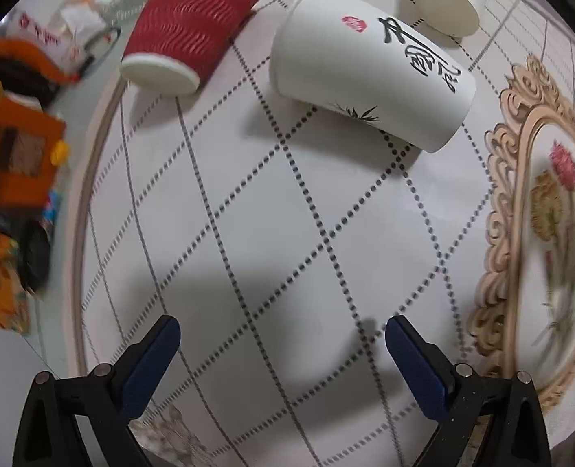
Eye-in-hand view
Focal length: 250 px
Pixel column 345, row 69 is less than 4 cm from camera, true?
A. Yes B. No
B
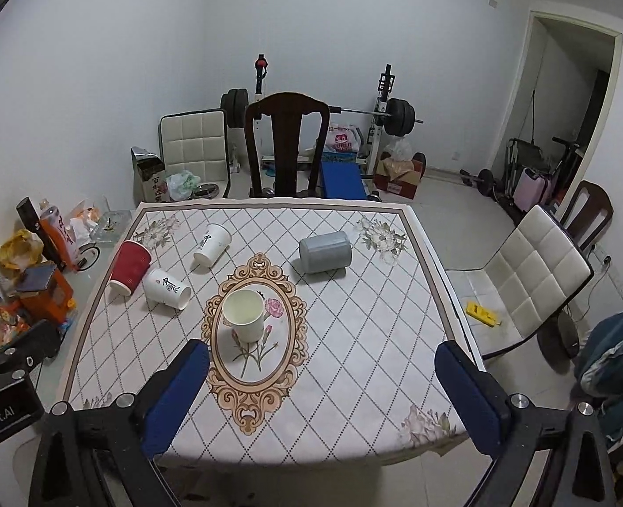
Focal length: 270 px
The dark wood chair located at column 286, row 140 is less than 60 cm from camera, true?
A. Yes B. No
B
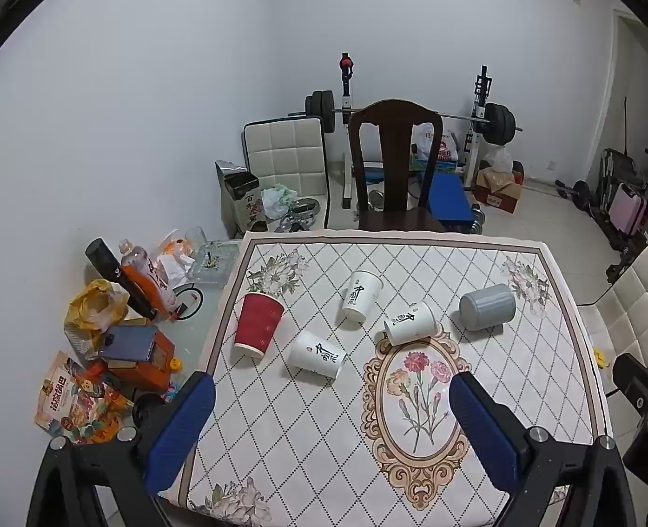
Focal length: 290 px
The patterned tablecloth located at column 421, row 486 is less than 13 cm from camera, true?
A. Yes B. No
B
